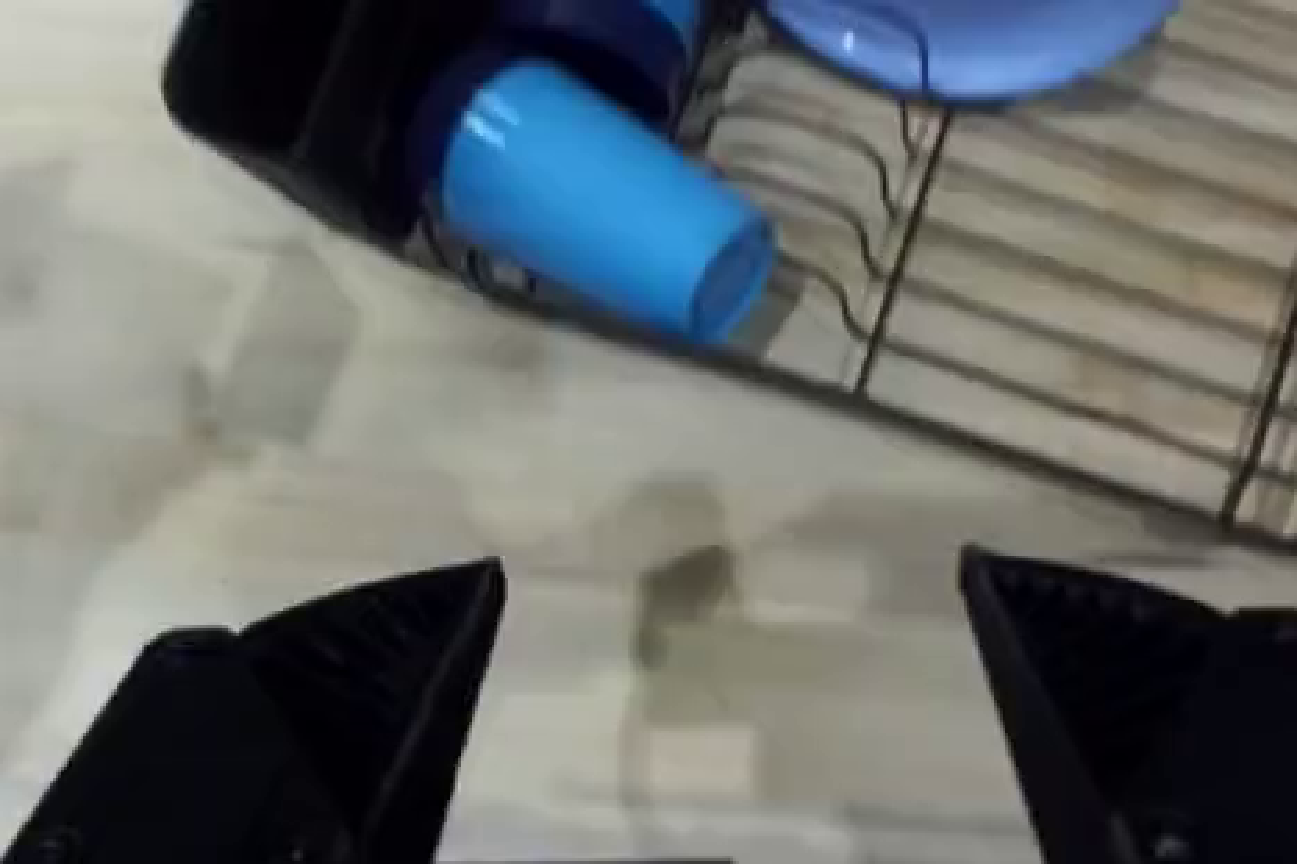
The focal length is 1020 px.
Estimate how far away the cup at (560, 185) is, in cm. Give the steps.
Actual size ≈ 13.3 cm
Edges: (428, 97), (747, 310)
Size in the image = √((747 − 428)² + (310 − 97)²) = 384 px
Depth = focal length × actual size ÷ size in the image = 1020 × 13.3 ÷ 384 = 35.3 cm
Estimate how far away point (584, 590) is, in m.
0.434
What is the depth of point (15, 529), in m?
0.443
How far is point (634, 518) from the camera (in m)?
0.436
